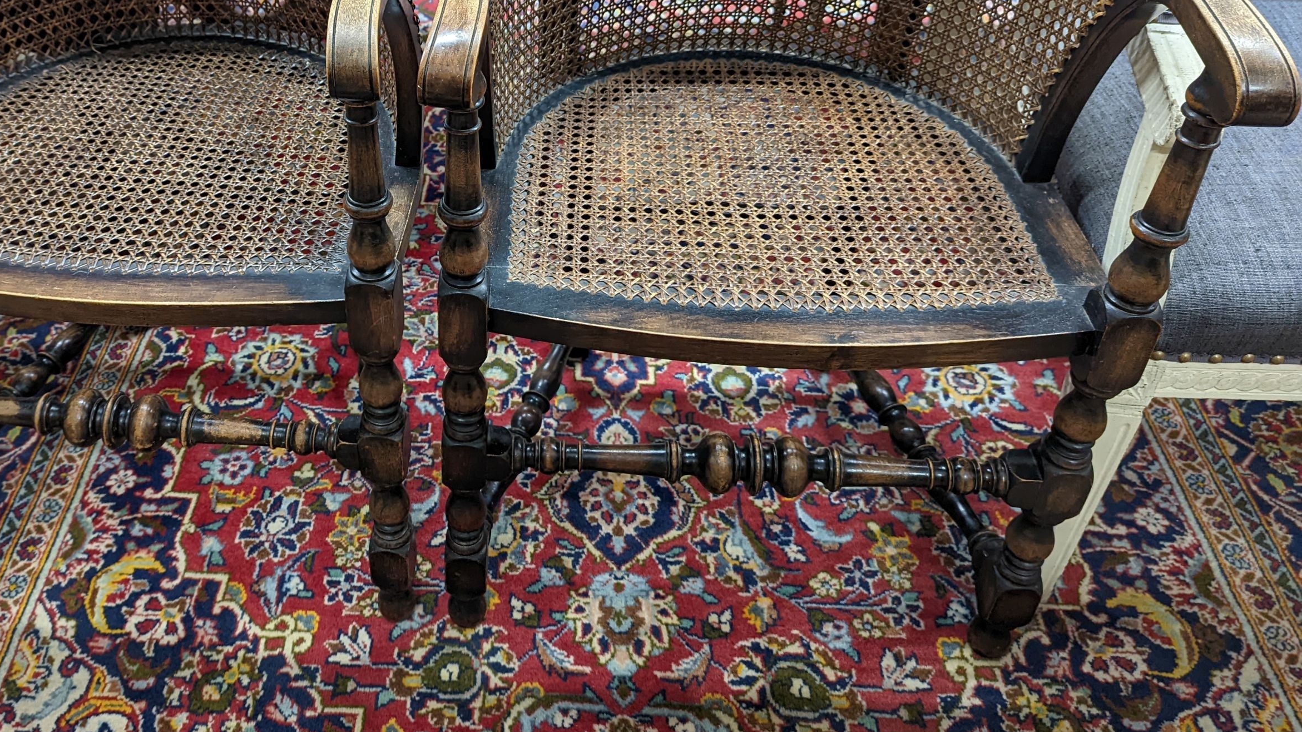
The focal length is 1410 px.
Q1. Checking: how far is the cane seat at (x=772, y=206) from my camera right now? A rough figure will do. Answer in a sentence.
A1. Looking through the camera, the cane seat at (x=772, y=206) is about 1.3 m away.

Q2. So how far away from us is the turned chair leg at (x=1089, y=395) in this picture? A rough figure will do. Answer in a sentence.
A2. The range from the camera to the turned chair leg at (x=1089, y=395) is 1.2 m.

Q3. Report the longest visible dimension of the cane seat at (x=772, y=206). A rough figure will do. Answer in a sentence.
A3. Lengthwise, the cane seat at (x=772, y=206) comes in at around 0.5 m.

